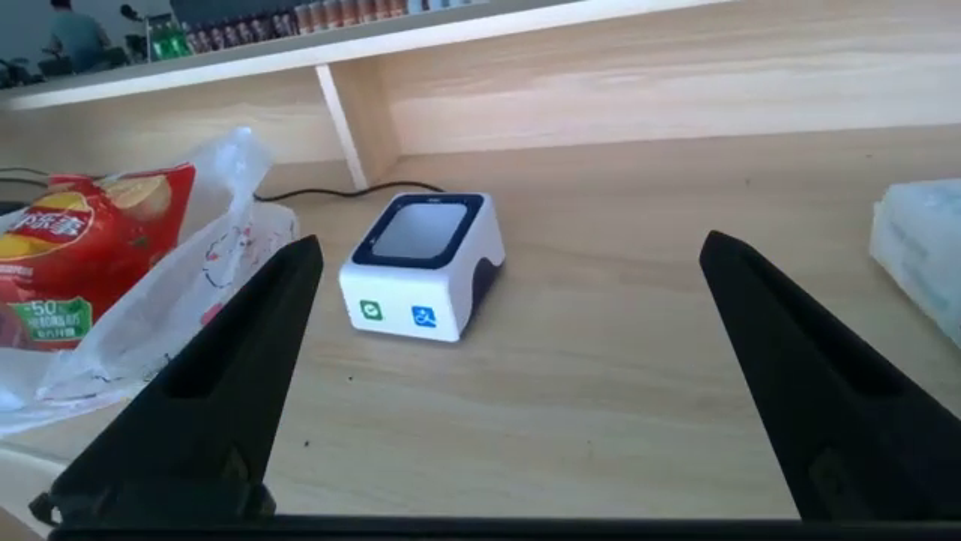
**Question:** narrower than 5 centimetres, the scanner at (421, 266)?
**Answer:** No.

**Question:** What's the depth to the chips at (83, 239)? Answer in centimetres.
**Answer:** 41.1 centimetres.

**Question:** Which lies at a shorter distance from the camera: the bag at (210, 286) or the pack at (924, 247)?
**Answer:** The pack.

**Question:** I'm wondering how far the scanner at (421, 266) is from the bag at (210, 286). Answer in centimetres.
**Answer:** 18.8 centimetres.

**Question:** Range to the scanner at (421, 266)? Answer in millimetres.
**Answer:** 357 millimetres.

